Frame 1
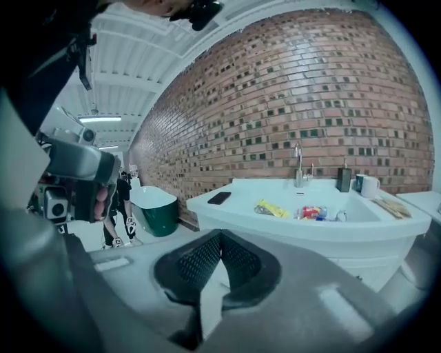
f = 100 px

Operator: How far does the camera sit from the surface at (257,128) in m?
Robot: 0.623
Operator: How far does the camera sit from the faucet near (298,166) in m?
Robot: 0.529
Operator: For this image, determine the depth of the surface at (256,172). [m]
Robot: 0.692
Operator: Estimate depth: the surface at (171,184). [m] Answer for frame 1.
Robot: 1.496
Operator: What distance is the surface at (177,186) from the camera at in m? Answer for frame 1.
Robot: 1.378
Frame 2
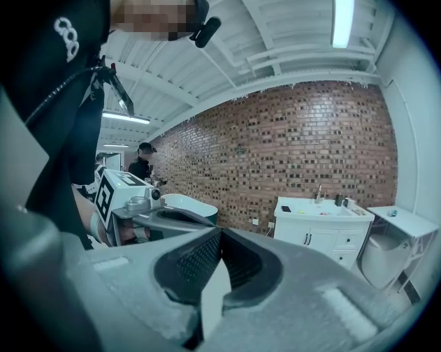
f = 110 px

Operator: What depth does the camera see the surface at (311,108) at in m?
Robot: 0.787
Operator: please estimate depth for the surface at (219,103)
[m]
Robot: 1.454
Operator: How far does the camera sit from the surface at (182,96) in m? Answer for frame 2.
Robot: 1.468
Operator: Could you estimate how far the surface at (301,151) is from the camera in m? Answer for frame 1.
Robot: 0.474
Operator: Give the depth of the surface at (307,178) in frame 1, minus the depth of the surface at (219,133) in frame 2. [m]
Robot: -1.040
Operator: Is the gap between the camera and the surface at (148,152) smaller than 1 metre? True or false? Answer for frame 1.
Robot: False
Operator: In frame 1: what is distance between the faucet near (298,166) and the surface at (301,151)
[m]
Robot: 0.097
